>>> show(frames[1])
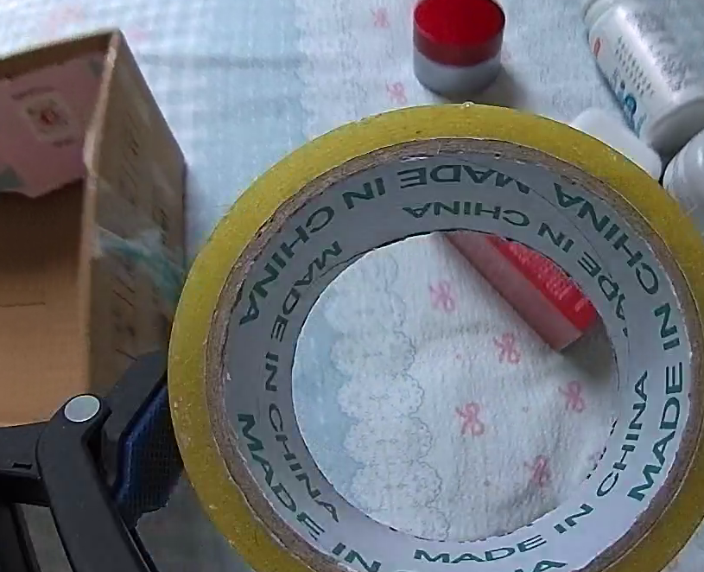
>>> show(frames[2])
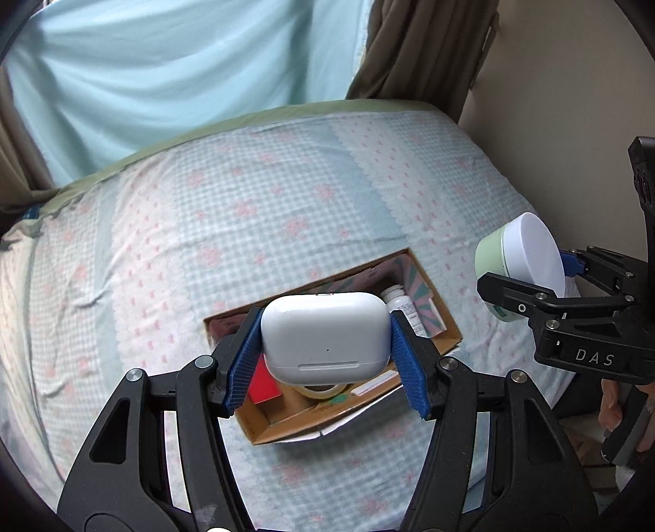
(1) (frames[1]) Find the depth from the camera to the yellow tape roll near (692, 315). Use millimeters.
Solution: 76 millimeters
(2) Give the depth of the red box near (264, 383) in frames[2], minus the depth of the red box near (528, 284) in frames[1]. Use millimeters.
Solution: 93 millimeters
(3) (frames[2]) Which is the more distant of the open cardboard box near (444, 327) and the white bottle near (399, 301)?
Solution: the white bottle
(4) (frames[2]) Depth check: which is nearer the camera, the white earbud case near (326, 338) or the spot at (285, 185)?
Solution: the white earbud case near (326, 338)
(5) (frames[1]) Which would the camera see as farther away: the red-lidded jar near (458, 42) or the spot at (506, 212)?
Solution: the red-lidded jar near (458, 42)
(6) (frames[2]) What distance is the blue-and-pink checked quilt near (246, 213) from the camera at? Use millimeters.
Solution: 476 millimeters
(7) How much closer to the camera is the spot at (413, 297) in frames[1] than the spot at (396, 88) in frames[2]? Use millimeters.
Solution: 497 millimeters
